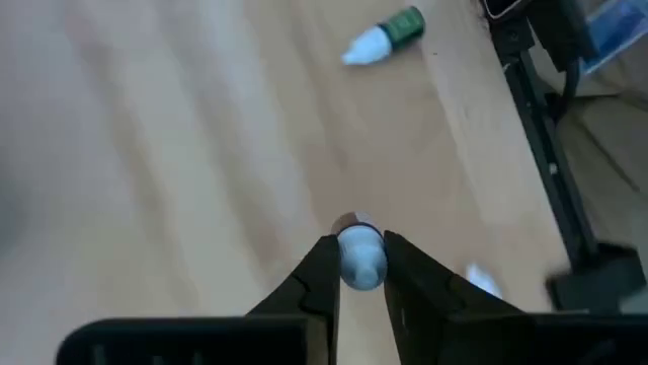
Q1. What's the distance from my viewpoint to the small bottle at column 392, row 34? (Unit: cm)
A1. 17.8 centimetres

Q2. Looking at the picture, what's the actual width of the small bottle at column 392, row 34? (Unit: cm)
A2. 1.7 centimetres

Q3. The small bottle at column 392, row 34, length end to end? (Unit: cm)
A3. 4.9 centimetres

